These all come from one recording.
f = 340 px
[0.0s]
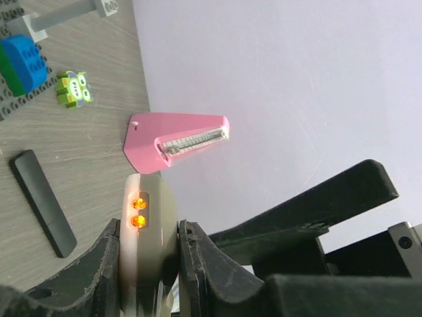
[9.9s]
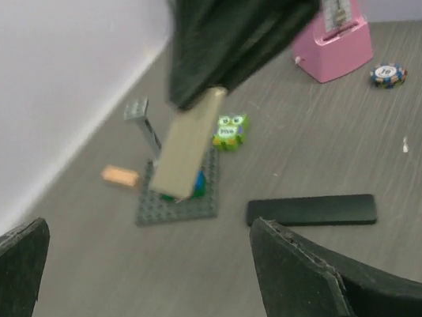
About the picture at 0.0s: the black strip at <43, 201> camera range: 0.44 metres
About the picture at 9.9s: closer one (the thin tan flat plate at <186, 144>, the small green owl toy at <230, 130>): the thin tan flat plate
